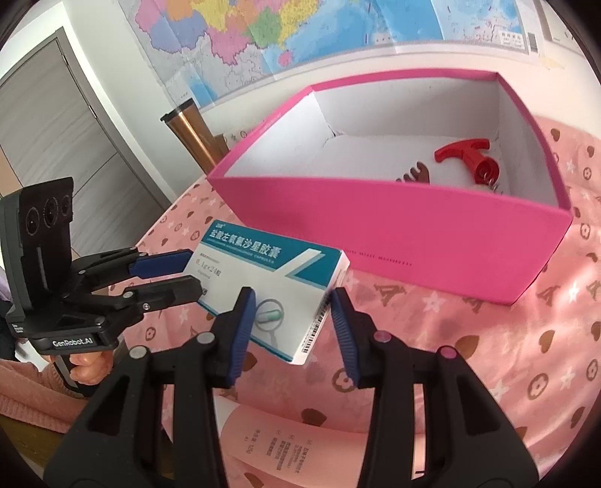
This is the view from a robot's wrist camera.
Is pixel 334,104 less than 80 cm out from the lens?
Yes.
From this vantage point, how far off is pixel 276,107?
I'd say 44.0 cm.
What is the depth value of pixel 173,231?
Estimated at 41.1 cm.
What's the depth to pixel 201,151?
48.1 cm.
